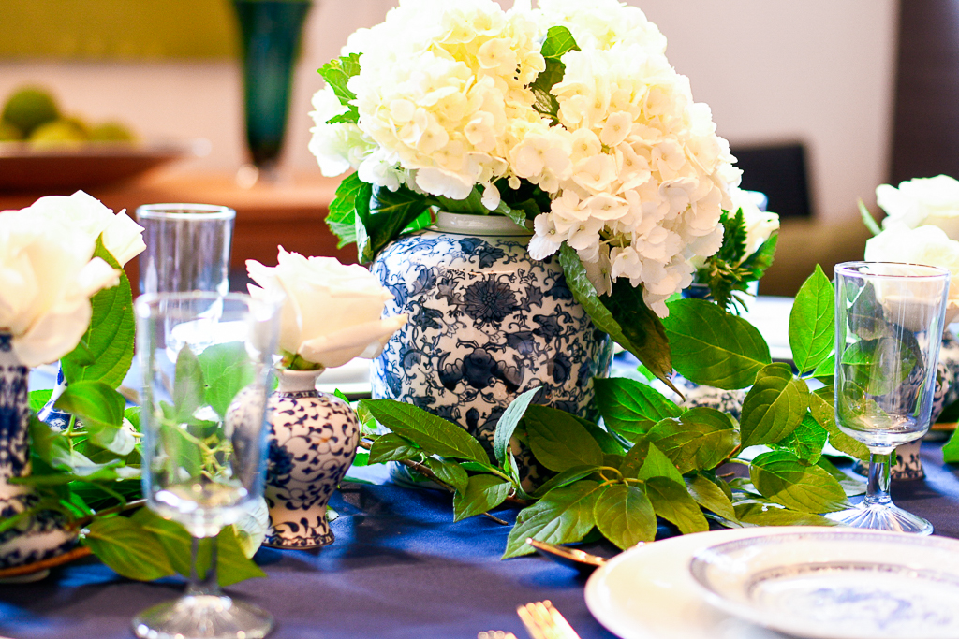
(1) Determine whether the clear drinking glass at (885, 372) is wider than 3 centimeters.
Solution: Yes
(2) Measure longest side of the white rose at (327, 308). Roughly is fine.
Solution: Tip to tip, the white rose at (327, 308) measures about 9 centimeters.
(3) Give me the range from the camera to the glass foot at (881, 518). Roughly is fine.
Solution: Seen from the camera, the glass foot at (881, 518) lies at a depth of 95 centimeters.
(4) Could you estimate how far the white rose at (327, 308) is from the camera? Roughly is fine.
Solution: The distance between the camera and the white rose at (327, 308) comes out to 88 centimeters.
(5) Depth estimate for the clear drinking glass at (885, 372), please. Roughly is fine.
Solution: The depth of the clear drinking glass at (885, 372) is 92 centimeters.
